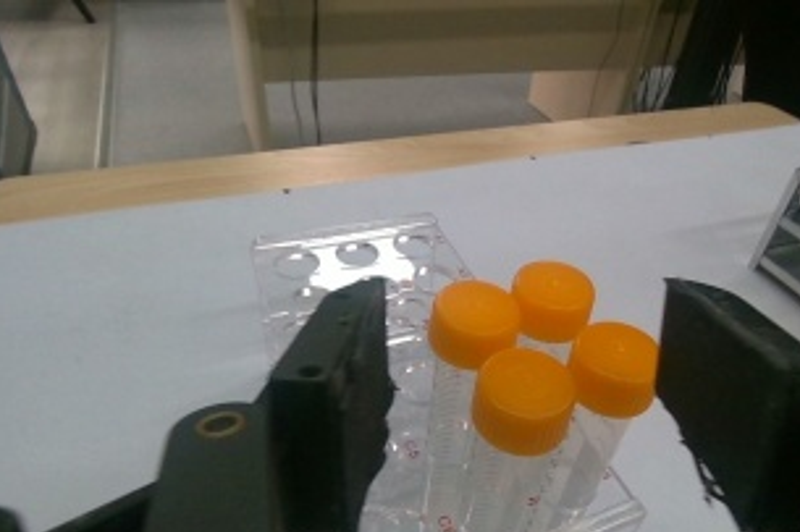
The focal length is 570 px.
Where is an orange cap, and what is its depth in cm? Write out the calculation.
Location: (523, 407)
Endpoints: (523, 349), (523, 454)
Size in the image = 454 − 349 = 105 px
Actual size ≈ 2.2 cm
Depth = focal length × actual size ÷ size in the image = 570 × 2.2 ÷ 105 = 11.9 cm
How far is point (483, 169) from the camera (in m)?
0.45
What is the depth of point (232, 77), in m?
2.37
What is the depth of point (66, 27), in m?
2.67
